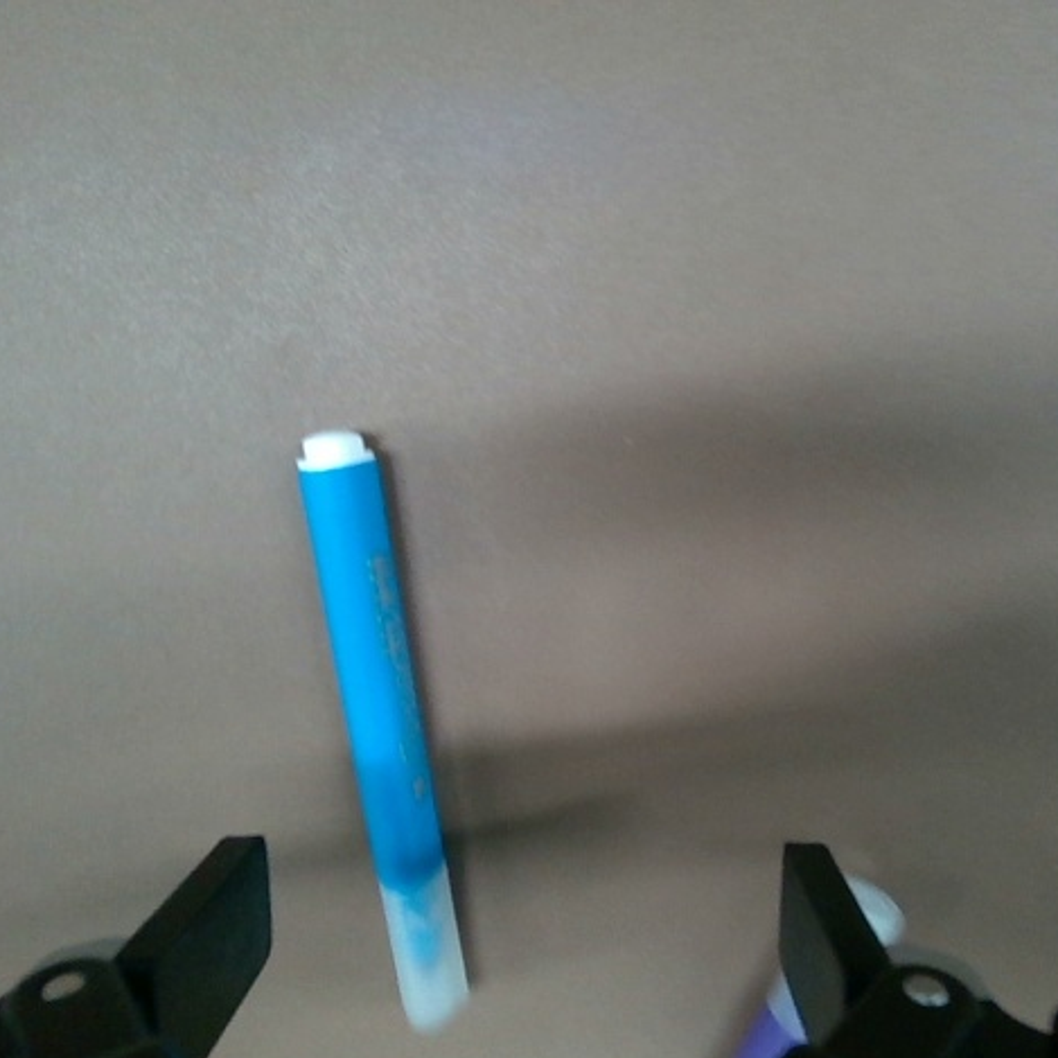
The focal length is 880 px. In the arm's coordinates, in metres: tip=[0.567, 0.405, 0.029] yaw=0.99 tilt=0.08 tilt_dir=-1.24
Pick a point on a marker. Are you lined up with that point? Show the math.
Marker: at (380, 723)
Going straight down, the gripper lands at: (550, 782)
Gap right in the image ≈ -0.034 m
Gap up in the image ≈ 0.019 m
Image right, in the arm's axes = (cos(yaw), sin(yaw)) = (cos(0.99), sin(0.99)) = (0.549, 0.836)
Image up, in the arm's axes = (-sin(yaw), cos(yaw)) = (-0.836, 0.549)
Move = gap right × image right + gap up × image up = -0.034 × (0.549, 0.836) + 0.019 × (-0.836, 0.549) = (-0.035, -0.018) m
Target = tip + move = (0.567, 0.405) + (-0.035, -0.018) = (0.532, 0.387) m
Length of the move = √((-0.035)² + (-0.018)²) = 0.039 m
Lined up (within 0.02 m)? 0.039 ≥ 0.02, so no
